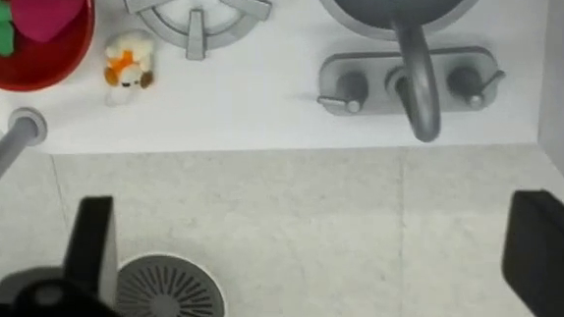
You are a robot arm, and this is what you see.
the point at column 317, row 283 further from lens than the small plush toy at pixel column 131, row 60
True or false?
True.
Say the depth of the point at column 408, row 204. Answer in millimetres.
1226 millimetres.
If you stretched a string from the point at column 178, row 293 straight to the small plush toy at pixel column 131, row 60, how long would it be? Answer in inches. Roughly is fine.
29 inches.
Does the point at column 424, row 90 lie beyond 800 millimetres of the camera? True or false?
False.
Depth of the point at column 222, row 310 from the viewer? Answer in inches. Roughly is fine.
53 inches.
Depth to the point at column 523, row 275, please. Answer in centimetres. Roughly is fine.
16 centimetres.
